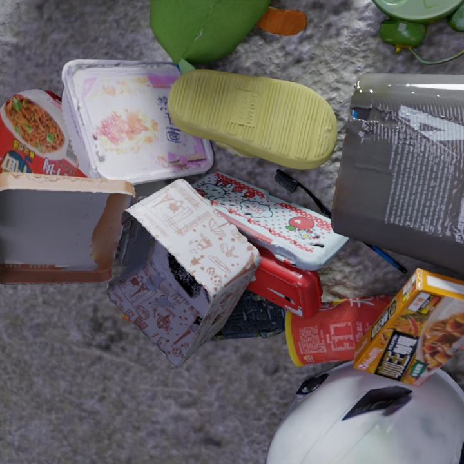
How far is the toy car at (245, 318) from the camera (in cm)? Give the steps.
Opposite edges: (215, 334), (284, 331)
True size ≈ 8.3 cm
Apparent size = √((284 − 215)² + (334 − 331)²) = 69 px
Focal length ≈ 590 px
Depth = focal length × true size ÷ apparent size = 590 × 8.3 ÷ 69 = 71.0 cm
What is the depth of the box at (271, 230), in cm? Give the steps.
Opposite edges: (192, 185), (341, 248)
True size ≈ 18.2 cm
Apparent size = √((341 − 192)² + (248 − 185)²) = 162 px
Depth = focal length × true size ÷ apparent size = 590 × 18.2 ÷ 162 = 66.3 cm
